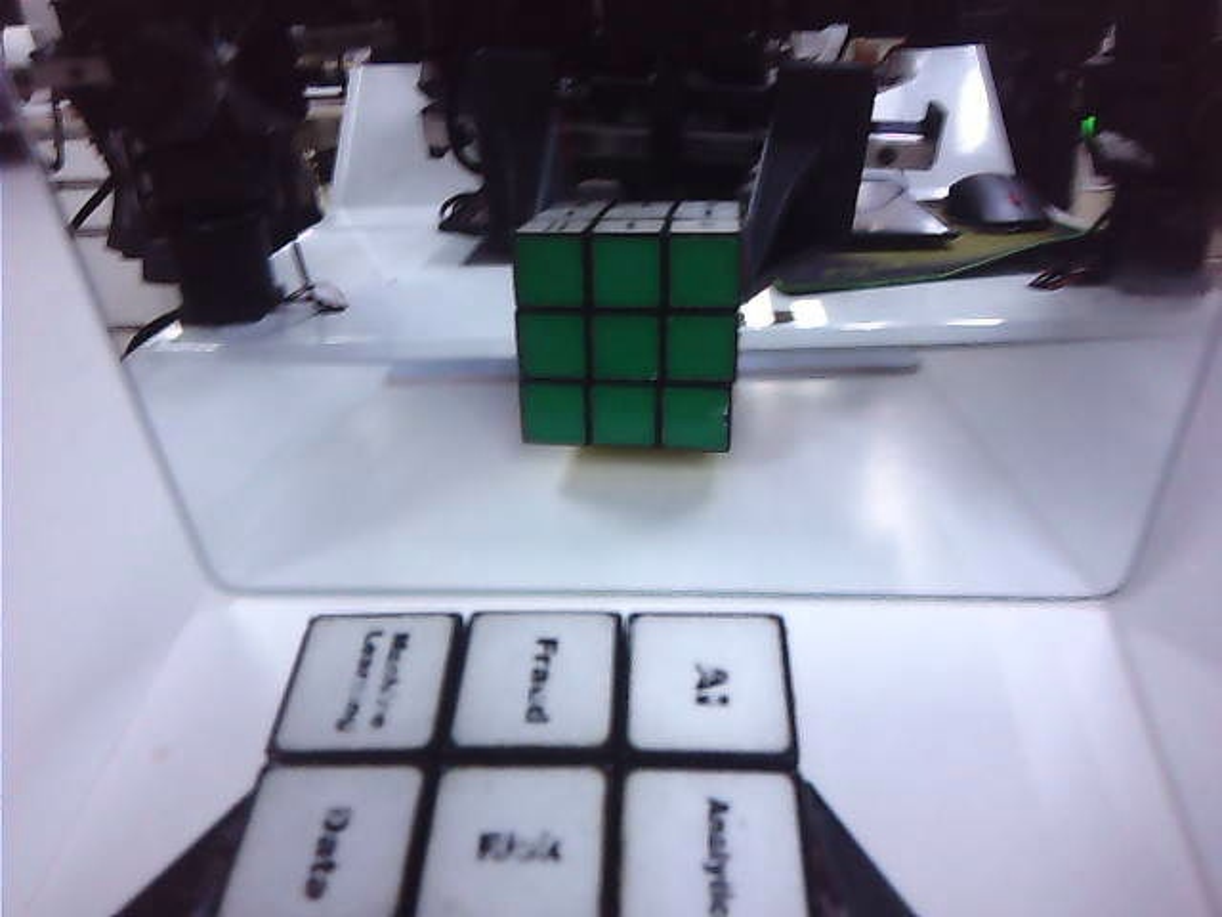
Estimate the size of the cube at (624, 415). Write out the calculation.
Real size ≈ 1.5 cm
Edges: (592, 415), (655, 415)
Size in pixels = 655 − 592 = 63 px
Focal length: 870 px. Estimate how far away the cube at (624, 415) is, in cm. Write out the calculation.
Distance = focal length × real size ÷ size in pixels = 870 × 1.5 ÷ 63 = 20.7 cm
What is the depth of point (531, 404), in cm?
20.8
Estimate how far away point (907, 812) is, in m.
0.153
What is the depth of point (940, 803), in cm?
15.3
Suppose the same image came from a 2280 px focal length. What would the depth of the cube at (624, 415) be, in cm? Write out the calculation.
Distance = focal length × real size ÷ size in pixels = 2280 × 1.5 ÷ 63 = 54.3 cm
